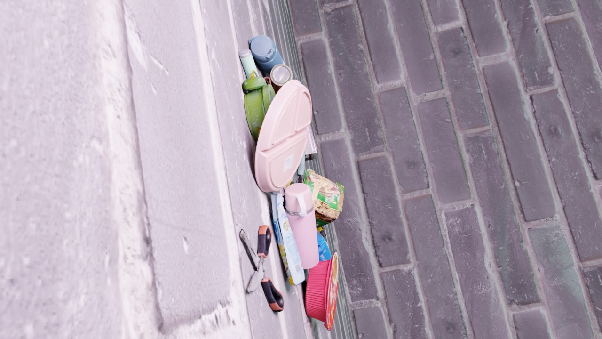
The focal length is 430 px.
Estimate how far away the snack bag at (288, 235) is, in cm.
89.7
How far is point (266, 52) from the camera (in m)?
1.102
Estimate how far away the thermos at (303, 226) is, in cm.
96.7
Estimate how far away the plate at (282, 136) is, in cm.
85.5
